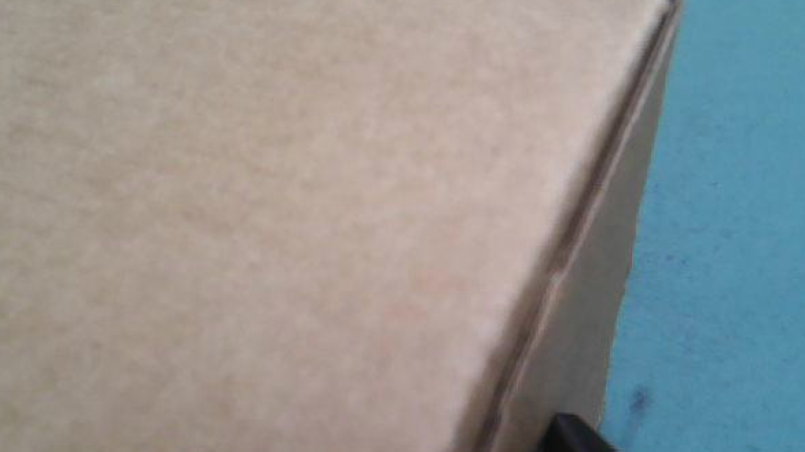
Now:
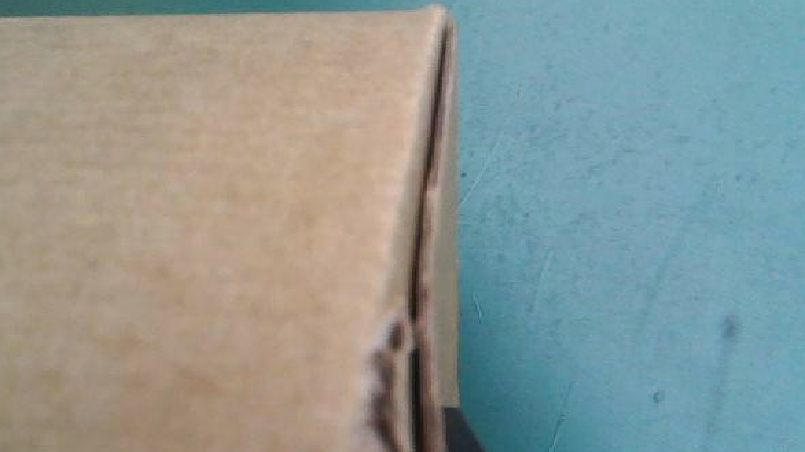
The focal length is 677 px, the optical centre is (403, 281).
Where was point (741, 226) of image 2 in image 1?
[664, 304]
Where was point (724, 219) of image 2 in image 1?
[648, 295]
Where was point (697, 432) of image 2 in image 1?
out of view
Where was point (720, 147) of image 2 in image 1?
[654, 231]
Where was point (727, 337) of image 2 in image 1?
[634, 408]
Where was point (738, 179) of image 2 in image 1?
[667, 261]
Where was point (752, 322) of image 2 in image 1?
[661, 398]
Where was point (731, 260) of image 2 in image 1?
[649, 335]
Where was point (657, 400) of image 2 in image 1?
out of view
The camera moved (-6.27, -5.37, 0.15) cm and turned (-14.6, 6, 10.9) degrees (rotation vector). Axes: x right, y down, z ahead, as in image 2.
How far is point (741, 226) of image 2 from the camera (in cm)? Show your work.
Match in image 1: (664, 304)
Lens distortion: small
Without the rotation = (664, 304) rotated by (14.6, -6, -10.9) degrees = (576, 88)
Disparity in x = 576 - 741 = -165 px
Pixels from centre = 576 - 403 = 173 px
Depth = (focal length · move right - pixels from centre · move ahead) / disparity = (677 · (-6.27) - 173 · 0.15) / (-165) = (-4244.79 - 25.95) / (-165) = -4270.74 / (-165) = 25.9 cm
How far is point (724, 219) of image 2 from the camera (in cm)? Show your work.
Match in image 1: (648, 295)
Lens distortion: small
Without the rotation = (648, 295) rotated by (14.6, -6, -10.9) degrees = (559, 82)
Disparity in x = 559 - 724 = -165 px
Pixels from centre = 559 - 403 = 156 px
Depth = (focal length · move right - pixels from centre · move ahead) / disparity = (677 · (-6.27) - 156 · 0.15) / (-165) = (-4244.79 - 23.4) / (-165) = -4268.19 / (-165) = 25.9 cm
